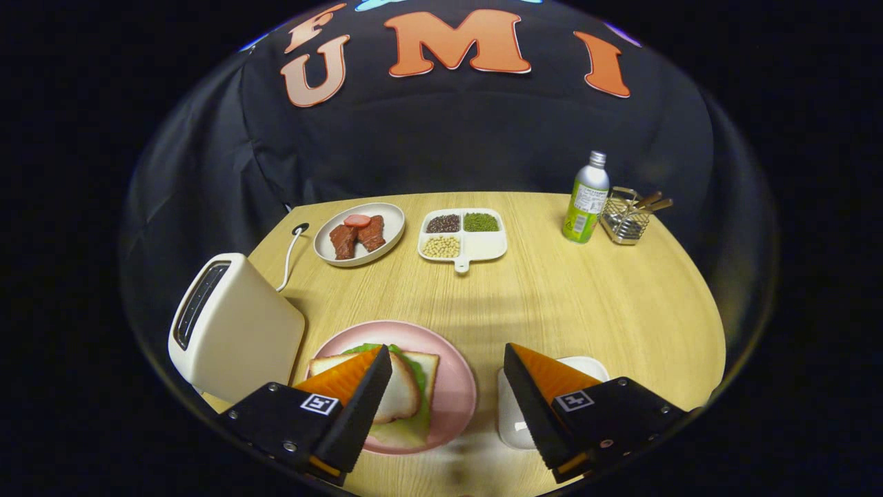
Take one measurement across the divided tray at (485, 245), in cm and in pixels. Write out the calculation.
Real size ≈ 16.4 cm
Edge pixels: (418, 240), (507, 240)
Apparent size = 507 - 418 = 89 px
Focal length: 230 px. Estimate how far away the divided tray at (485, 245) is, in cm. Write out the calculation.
Depth = focal length · real size / apparent size = 230 · 16.4 / 89 = 42.4 cm
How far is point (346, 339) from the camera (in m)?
0.25
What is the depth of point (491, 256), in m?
0.37
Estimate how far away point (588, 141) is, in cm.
46.3
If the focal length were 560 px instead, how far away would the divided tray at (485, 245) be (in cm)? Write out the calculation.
Depth = focal length · real size / apparent size = 560 · 16.4 / 89 = 103.2 cm
